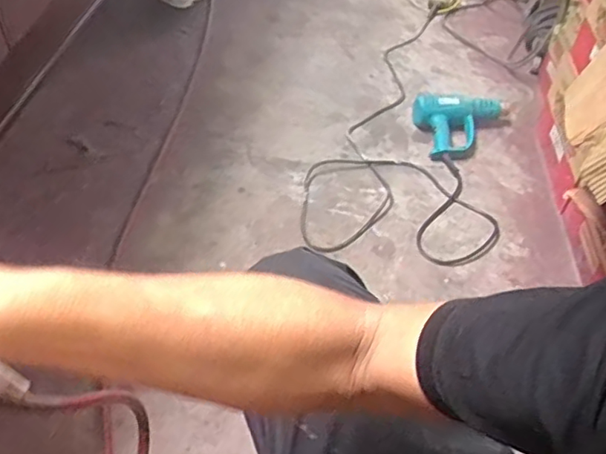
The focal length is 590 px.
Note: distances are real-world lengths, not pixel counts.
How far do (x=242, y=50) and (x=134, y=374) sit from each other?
148.2 centimetres

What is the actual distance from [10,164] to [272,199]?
1.989 feet

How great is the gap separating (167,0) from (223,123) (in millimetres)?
424

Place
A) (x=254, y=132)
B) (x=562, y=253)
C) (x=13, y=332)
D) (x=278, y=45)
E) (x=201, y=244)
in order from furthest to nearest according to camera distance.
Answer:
1. (x=278, y=45)
2. (x=254, y=132)
3. (x=201, y=244)
4. (x=562, y=253)
5. (x=13, y=332)

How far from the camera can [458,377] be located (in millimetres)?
306

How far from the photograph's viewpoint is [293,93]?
150.0cm

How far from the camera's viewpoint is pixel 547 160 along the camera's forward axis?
1207 mm

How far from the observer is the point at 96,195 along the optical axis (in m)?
1.30

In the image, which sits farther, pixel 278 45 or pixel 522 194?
pixel 278 45

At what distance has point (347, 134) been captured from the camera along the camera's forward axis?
140.3 cm

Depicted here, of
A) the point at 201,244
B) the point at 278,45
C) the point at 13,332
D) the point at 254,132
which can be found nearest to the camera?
the point at 13,332

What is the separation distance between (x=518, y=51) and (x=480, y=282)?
0.61 metres

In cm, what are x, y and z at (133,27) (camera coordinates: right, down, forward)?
(-42.4, -49.8, 148.2)

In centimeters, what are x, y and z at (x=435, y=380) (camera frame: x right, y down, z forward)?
(7.1, 8.2, 31.6)

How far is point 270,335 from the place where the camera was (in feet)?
1.13

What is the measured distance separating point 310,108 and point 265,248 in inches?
17.67

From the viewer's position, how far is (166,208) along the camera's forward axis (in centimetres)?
126.6

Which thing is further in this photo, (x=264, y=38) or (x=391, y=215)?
(x=264, y=38)

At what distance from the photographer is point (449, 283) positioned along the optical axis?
111.1 centimetres

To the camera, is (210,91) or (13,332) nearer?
(13,332)

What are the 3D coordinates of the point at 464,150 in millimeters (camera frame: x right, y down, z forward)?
(351, -166, 1291)

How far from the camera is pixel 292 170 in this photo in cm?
131.8

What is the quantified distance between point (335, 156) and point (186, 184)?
1.107 feet
